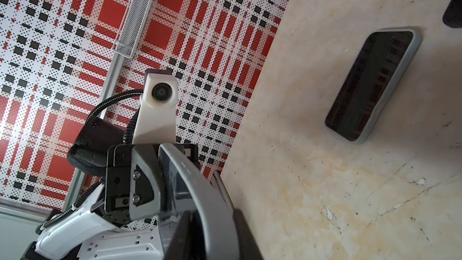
What width must the gripper clear to close on the phone @ (390, 47) in meters? No need to be exact. Digits only. 0.07
What depth would a depth sensor at the camera report for the phone @ (390, 47) in meters? No need to be exact. Digits only. 0.29
